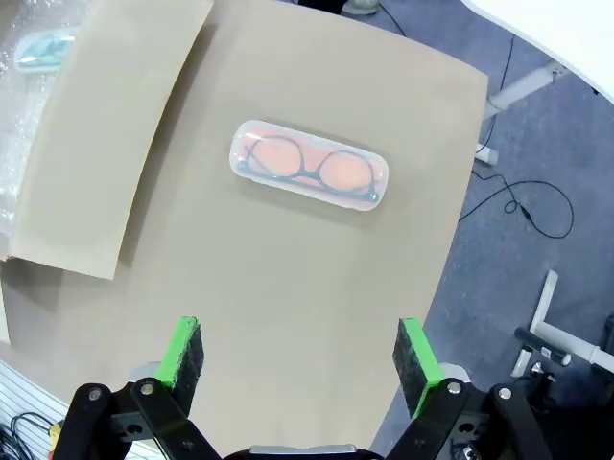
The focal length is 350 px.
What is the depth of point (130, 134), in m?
0.318
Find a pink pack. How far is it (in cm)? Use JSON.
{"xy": [310, 175], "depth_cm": 35.0}
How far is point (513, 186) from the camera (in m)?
1.234
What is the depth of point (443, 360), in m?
1.266
